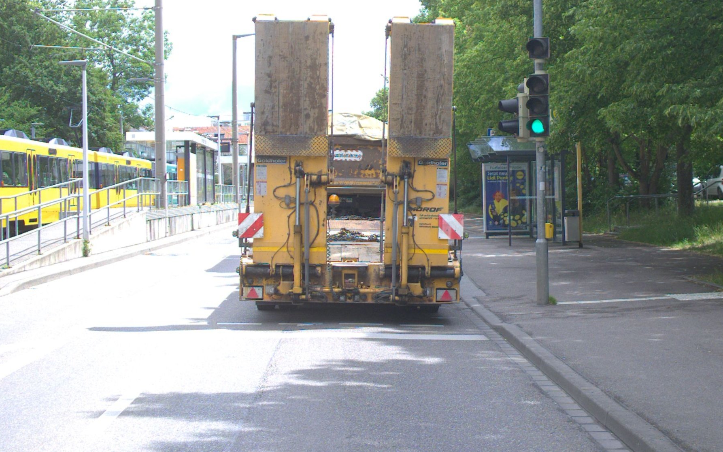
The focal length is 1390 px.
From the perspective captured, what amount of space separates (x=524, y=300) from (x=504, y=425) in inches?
389

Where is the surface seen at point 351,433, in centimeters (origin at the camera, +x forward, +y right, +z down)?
(883, -6, 131)

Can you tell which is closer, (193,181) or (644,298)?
(644,298)

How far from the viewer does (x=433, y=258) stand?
17.5 m

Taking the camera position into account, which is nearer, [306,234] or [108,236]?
[306,234]

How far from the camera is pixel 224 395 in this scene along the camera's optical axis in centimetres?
1039

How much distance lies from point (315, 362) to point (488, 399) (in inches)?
95.6

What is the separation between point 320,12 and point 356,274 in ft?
9.57

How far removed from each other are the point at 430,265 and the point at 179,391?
5380 millimetres

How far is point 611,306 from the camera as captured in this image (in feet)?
57.4

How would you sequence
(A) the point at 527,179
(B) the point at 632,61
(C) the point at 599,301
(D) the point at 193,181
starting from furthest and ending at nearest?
(D) the point at 193,181
(A) the point at 527,179
(B) the point at 632,61
(C) the point at 599,301

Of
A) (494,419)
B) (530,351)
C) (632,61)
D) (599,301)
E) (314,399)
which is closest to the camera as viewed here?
(494,419)

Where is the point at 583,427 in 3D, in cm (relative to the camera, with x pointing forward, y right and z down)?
(913, 146, 132)

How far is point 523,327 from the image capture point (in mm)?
14825

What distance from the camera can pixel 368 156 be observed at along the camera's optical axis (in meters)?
26.4

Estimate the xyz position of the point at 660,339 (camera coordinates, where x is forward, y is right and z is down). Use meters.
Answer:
(13.41, 2.89, 1.08)

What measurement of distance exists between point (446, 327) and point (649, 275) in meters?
7.33

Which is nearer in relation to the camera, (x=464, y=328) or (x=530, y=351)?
(x=530, y=351)

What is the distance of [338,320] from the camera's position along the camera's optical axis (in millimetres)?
16111

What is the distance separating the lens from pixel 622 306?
57.1ft

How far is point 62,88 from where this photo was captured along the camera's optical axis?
77.6 metres

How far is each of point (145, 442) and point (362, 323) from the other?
25.3ft

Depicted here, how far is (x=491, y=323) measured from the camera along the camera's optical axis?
16347 millimetres
